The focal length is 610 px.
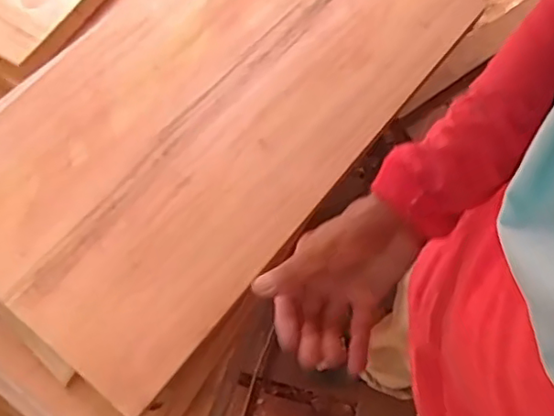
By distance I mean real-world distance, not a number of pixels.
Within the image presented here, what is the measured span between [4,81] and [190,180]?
0.305 m

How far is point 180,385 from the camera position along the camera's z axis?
653 mm

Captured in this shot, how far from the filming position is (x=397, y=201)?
1.557ft

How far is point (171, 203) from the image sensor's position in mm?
654

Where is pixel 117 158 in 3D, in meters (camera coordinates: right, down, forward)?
(-0.174, -0.055, 0.672)

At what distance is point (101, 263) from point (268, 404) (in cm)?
85.5

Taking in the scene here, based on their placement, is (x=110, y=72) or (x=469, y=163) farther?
(x=110, y=72)

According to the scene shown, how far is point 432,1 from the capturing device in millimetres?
736

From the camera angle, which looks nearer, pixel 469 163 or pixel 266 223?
pixel 469 163

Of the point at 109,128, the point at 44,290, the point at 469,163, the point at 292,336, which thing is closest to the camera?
the point at 469,163

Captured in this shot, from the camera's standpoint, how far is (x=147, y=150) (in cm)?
67.5

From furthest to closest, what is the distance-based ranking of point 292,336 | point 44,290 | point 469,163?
point 44,290 > point 292,336 > point 469,163

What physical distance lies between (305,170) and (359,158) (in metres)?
0.063

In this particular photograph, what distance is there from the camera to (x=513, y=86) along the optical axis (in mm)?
450

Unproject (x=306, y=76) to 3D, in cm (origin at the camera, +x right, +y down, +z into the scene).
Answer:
(3.5, -15.4, 70.5)

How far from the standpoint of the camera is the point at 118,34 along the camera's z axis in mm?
732

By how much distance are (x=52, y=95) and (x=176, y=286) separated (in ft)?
0.880

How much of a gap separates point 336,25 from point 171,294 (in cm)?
37.5

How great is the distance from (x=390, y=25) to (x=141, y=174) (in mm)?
347

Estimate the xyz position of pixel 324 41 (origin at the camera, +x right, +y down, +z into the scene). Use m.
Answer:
(0.058, -0.200, 0.724)

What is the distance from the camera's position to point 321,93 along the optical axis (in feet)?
2.288

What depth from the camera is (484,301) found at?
0.399 metres

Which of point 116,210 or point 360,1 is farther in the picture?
point 360,1
